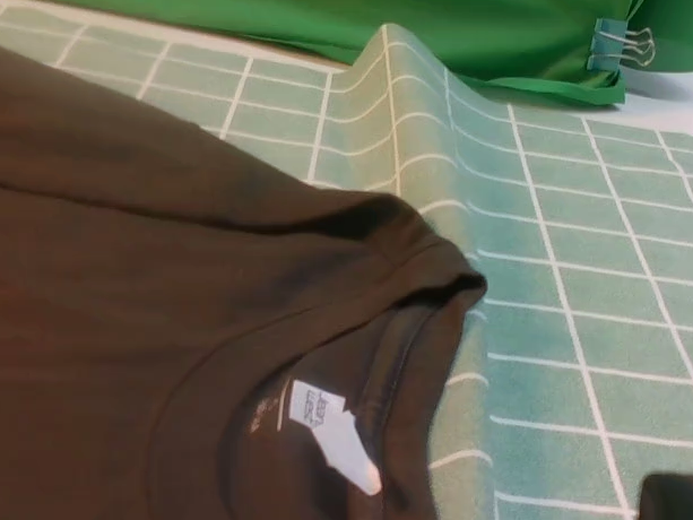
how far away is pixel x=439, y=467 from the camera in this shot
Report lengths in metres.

Estimated at 0.348 metres.

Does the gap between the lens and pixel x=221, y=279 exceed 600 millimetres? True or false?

false

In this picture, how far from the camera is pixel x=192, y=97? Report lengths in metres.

Around 0.589 metres.

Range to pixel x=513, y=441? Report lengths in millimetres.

I'd estimate 375 millimetres.

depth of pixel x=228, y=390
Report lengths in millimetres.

Approximately 372 millimetres.

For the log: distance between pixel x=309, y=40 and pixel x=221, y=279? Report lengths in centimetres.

I get 27.2 centimetres.

